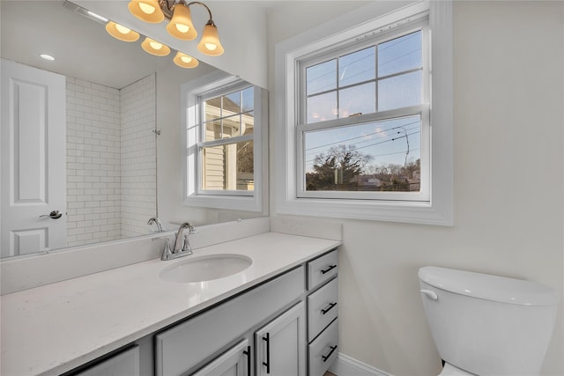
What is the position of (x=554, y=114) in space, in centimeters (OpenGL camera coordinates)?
(110, 30, -103)

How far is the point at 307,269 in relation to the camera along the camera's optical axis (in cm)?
131

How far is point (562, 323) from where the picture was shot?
104cm

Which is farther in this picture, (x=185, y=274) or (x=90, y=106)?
(x=185, y=274)

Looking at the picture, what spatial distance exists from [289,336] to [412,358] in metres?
0.74

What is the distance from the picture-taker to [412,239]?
1354 mm

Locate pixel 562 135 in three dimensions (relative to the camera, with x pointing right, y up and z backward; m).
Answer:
(1.12, 0.21, -1.01)

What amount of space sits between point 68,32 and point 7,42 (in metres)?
0.22

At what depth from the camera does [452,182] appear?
123 cm

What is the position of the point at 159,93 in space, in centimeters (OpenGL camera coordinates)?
(-62, 48, -129)

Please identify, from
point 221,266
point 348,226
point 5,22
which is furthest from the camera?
point 348,226

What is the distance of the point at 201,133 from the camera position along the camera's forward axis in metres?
1.52

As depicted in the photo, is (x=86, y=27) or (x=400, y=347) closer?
(x=86, y=27)

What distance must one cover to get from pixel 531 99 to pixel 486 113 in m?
0.15

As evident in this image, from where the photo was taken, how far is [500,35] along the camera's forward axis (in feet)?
3.69

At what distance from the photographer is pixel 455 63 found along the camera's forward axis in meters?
1.22

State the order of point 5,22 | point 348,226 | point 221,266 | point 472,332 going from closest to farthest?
point 5,22
point 472,332
point 221,266
point 348,226

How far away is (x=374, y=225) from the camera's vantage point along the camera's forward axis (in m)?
1.48

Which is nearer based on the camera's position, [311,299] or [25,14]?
[25,14]

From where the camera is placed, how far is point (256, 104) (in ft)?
6.16

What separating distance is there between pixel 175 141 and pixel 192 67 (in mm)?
442

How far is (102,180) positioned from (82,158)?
0.11m

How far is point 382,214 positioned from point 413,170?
0.32 metres
